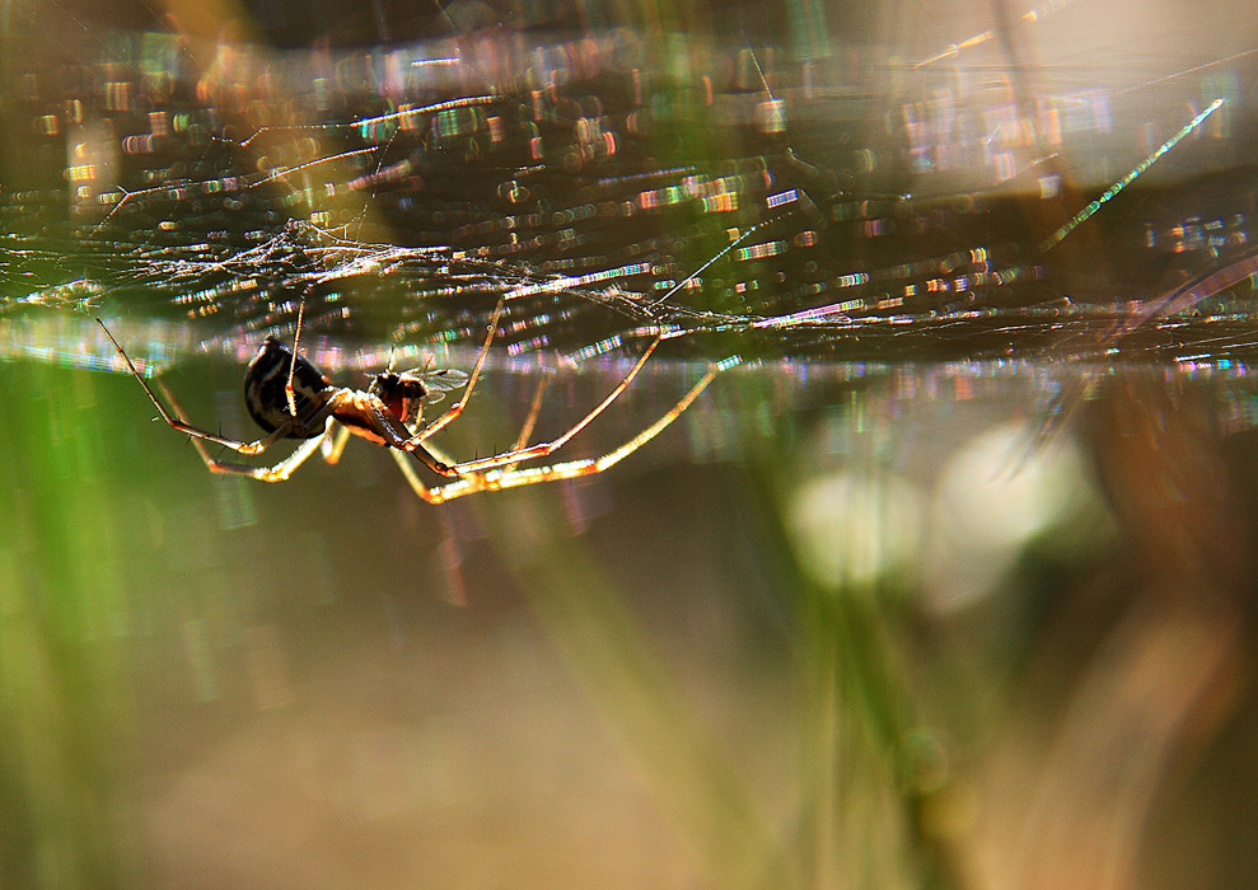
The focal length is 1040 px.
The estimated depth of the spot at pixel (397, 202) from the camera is 1.1 in.
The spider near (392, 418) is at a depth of 1.3 in.
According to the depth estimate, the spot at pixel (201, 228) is 1.0 in from the camera.
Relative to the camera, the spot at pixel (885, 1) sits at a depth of 1.1 in.
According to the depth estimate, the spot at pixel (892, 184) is 1.0 in from the camera.
